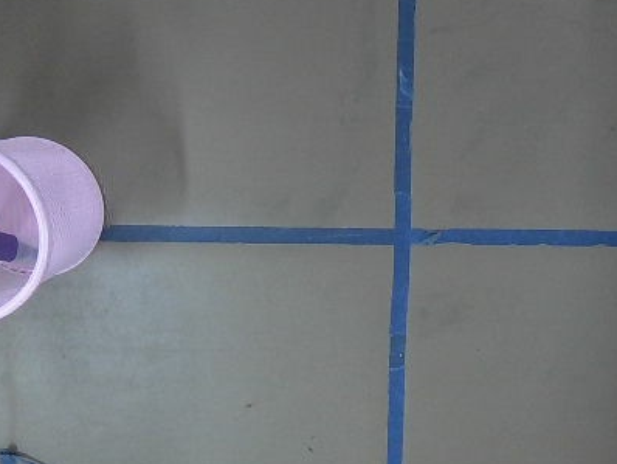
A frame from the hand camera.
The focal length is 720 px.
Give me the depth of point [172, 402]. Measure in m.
approx. 0.456 metres
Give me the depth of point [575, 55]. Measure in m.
approx. 0.412 metres
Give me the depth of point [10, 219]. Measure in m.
approx. 0.439 metres
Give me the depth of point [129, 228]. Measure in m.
approx. 0.441 metres
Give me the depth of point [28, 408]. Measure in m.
approx. 0.461 metres
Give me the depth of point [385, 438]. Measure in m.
approx. 0.454 metres
